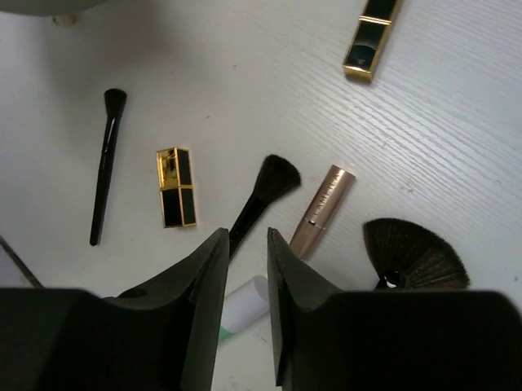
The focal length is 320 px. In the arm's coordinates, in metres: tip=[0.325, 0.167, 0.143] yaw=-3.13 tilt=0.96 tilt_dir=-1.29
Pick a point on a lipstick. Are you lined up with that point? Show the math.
Lipstick: at (336, 185)
Where the gripper would land if lowered straight down: (304, 224)
Offset right in the picture ≈ 0.024 m
Offset up in the picture ≈ 0.031 m
Picture right, in the arm's axes = (cos(yaw), sin(yaw)) = (cos(-3.13), sin(-3.13)) = (-1.000, -0.012)
Picture up, in the arm's axes = (-sin(yaw), cos(yaw)) = (0.012, -1.000)
Move = offset right × picture right + offset up × picture up = 0.024 × (-1.000, -0.012) + 0.031 × (0.012, -1.000) = (-0.024, -0.031) m
New position = tip + move = (0.325, 0.167) + (-0.024, -0.031) = (0.301, 0.136) m
Length of the move = √((-0.024)² + (-0.031)²) = 0.039 m
Lined up (within 0.02 m)? 0.039 ≥ 0.02, so no
